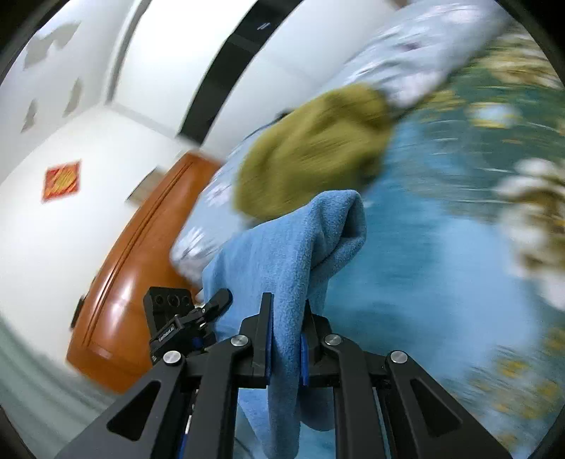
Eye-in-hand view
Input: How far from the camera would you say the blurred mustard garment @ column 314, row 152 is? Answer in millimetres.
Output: 371
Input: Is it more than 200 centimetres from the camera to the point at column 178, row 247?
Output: no
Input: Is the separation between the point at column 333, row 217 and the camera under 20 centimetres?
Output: yes
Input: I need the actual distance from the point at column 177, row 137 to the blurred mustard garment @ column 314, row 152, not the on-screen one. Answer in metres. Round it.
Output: 1.93
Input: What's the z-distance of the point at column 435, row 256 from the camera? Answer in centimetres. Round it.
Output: 21
